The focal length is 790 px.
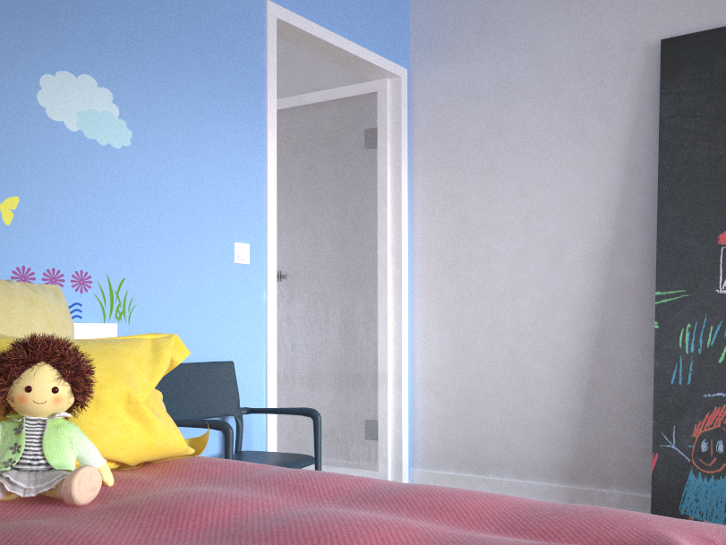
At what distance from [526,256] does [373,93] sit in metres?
1.19

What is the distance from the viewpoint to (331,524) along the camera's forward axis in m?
1.21

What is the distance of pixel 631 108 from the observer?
3454mm

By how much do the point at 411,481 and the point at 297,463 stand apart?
56.0 inches

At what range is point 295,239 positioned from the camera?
172 inches

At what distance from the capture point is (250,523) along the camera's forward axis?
4.19ft

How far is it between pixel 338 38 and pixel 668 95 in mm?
1464

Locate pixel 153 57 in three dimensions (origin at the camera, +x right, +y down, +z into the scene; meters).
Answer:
(-0.72, -0.74, 2.83)

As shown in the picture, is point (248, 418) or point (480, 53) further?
point (480, 53)

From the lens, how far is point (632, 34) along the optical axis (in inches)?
137

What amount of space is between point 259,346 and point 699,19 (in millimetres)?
2263

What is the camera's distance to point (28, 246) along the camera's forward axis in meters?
2.41

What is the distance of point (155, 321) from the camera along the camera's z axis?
2.77 meters

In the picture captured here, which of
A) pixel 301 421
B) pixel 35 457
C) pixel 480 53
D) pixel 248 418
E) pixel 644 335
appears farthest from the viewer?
pixel 301 421

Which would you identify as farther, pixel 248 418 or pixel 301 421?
pixel 301 421

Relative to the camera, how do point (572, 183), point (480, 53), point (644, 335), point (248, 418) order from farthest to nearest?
1. point (480, 53)
2. point (572, 183)
3. point (644, 335)
4. point (248, 418)

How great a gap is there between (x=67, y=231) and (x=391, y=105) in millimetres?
2045

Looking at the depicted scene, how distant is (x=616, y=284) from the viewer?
3440 millimetres

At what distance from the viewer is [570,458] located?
3507mm

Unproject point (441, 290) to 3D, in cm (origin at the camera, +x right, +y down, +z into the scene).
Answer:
(40, 9, 397)

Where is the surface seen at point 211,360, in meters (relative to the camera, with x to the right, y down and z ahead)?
(-0.56, 0.33, 2.97)

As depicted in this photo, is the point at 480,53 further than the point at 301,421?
No

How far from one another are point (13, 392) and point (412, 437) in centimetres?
272
